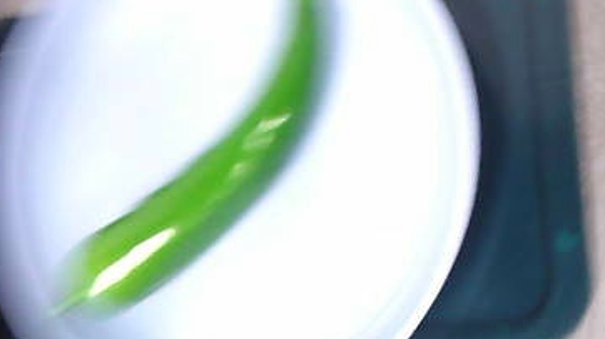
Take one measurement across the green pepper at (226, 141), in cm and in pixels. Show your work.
Real size ≈ 13.8 cm
Opposite edges: (101, 314), (324, 9)
Apparent size = √((324 − 101)² + (314 − 9)²) = 378 px
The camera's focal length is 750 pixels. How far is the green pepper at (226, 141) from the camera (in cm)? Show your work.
Distance from the camera = focal length × real size ÷ apparent size = 750 × 13.8 ÷ 378 = 27.4 cm
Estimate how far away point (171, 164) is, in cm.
29.5
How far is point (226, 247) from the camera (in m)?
0.29
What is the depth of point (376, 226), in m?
0.27
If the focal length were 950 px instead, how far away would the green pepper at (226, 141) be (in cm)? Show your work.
Distance from the camera = focal length × real size ÷ apparent size = 950 × 13.8 ÷ 378 = 34.7 cm
